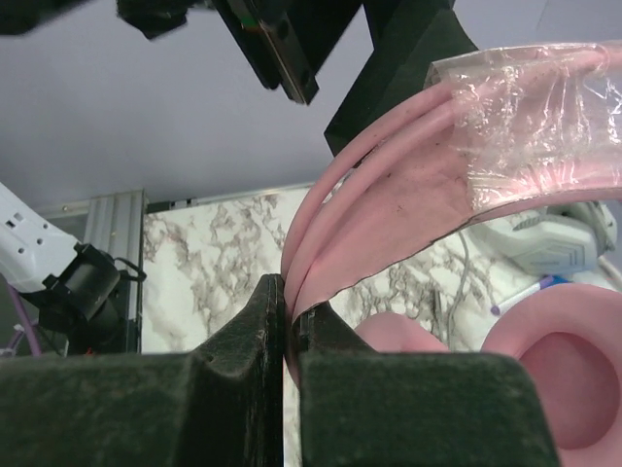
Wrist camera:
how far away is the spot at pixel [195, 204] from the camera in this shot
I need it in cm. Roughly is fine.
71 centimeters

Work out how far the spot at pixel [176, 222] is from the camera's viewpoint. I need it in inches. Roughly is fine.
26 inches

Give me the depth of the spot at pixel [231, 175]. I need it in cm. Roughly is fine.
74 centimeters

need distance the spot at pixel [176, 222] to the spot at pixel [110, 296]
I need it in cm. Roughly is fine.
20 centimeters

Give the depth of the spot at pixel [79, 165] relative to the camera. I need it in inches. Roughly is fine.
26 inches

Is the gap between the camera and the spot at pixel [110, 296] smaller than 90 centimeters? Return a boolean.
true

